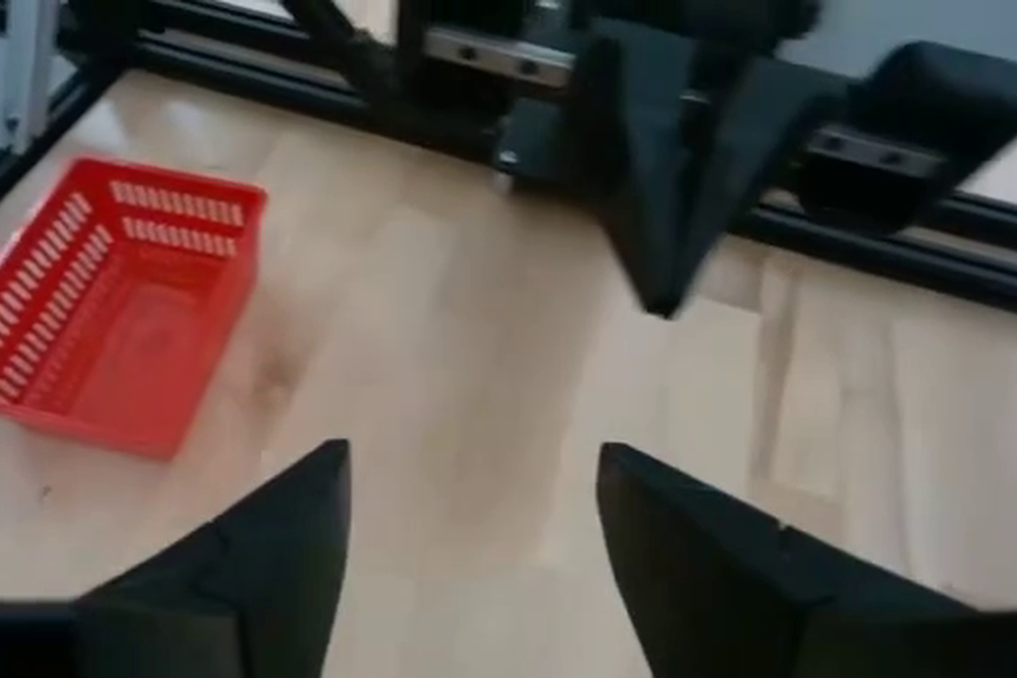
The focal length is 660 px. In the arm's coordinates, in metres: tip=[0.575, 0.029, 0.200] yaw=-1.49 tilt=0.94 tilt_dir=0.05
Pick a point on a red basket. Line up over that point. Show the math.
Red basket: at (81, 345)
Where the gripper would land: (426, 664)
Error right in the image ≈ -0.190 m
Error up in the image ≈ 0.158 m
Image right, in the arm's axes = (cos(yaw), sin(yaw)) = (cos(-1.49), sin(-1.49)) = (0.081, -0.997)
Image up, in the arm's axes = (-sin(yaw), cos(yaw)) = (0.997, 0.081)
Move = error right * image right + error up * image up = -0.190 * (0.081, -0.997) + 0.158 * (0.997, 0.081) = (0.142, 0.202) m
Target = tip + move = (0.575, 0.029) + (0.142, 0.202) = (0.717, 0.231) m
Distance to move = sqrt(0.142^2 + 0.202^2) = 0.247 m
Lined up already (within 0.02 m)? 0.247 >= 0.02, so no
